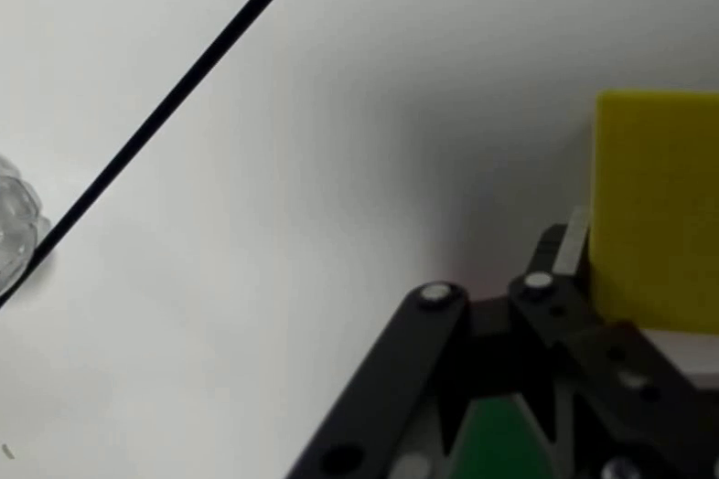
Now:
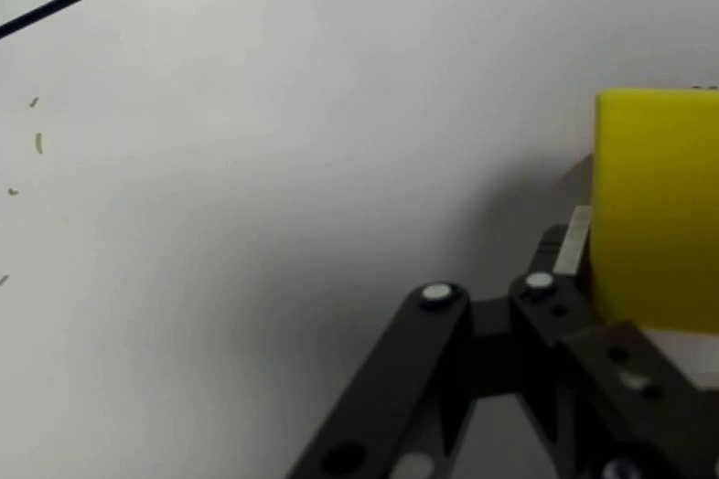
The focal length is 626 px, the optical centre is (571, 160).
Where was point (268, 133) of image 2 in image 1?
[167, 408]
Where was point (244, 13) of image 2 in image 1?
[99, 318]
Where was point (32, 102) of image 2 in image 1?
out of view
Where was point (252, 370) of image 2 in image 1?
out of view
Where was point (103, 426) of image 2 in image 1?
out of view
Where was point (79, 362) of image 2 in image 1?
out of view
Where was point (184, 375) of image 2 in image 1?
out of view
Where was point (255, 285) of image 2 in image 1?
out of view
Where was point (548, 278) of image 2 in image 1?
on the gripper
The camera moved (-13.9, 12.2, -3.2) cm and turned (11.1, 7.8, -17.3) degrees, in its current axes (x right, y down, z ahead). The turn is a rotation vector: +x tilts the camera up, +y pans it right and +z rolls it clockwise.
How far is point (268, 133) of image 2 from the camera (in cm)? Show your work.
In image 1: (167, 408)
Lens distortion: small
Corrected for the turn = (167, 408) rotated by (-11.1, -7.8, 17.3) degrees = (-102, 420)
Parallax in x = -102 - 268 = -370 px
Pixels from centre = -102 - 571 = -673 px
Depth = (focal length × move right - pixels from centre × move ahead) / parallax = (626 × (-13.9) - (-673) × (-3.2)) / (-370) = (-8701.4 - 2153.6) / (-370) = -10855 / (-370) = 29.3 cm
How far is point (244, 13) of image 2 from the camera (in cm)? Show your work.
In image 1: (99, 318)
Lens distortion: small
Corrected for the turn = (99, 318) rotated by (-11.1, -7.8, 17.3) degrees = (-133, 289)
Parallax in x = -133 - 244 = -377 px
Pixels from centre = -133 - 571 = -704 px
Depth = (focal length × move right - pixels from centre × move ahead) / parallax = (626 × (-13.9) - (-704) × (-3.2)) / (-377) = (-8701.4 - 2252.8) / (-377) = -10954.2 / (-377) = 29.1 cm
